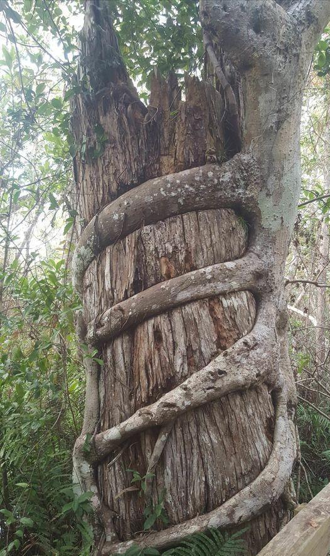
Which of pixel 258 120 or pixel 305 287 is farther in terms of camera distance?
pixel 305 287

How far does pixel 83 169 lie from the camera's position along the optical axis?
72.8 inches

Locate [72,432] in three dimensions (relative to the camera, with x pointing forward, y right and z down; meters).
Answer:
(2.07, -0.57, 0.95)

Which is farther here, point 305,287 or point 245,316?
point 305,287

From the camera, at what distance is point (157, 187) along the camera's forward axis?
1.59 metres

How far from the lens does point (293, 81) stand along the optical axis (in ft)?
5.46

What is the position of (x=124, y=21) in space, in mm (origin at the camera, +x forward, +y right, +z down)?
(2213, -264, -1676)

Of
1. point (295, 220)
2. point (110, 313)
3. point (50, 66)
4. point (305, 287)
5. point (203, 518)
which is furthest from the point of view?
point (305, 287)

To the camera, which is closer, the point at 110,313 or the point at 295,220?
the point at 110,313

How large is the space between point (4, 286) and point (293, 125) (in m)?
1.87

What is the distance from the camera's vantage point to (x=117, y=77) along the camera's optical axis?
181cm

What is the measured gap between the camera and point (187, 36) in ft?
7.40

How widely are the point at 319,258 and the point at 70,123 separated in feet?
11.7

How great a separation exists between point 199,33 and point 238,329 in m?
2.02

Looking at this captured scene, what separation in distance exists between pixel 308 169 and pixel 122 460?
472 centimetres

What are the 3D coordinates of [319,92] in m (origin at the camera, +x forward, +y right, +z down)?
(5.02, 2.29, -2.75)

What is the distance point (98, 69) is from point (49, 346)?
4.71 feet

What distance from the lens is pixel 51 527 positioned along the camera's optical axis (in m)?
1.56

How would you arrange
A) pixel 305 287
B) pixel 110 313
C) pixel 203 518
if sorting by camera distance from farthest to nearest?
pixel 305 287, pixel 110 313, pixel 203 518

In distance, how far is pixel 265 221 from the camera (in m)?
1.69

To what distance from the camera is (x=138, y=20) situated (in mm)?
2189

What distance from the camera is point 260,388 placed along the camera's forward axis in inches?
56.8

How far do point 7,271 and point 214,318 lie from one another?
1.57 metres
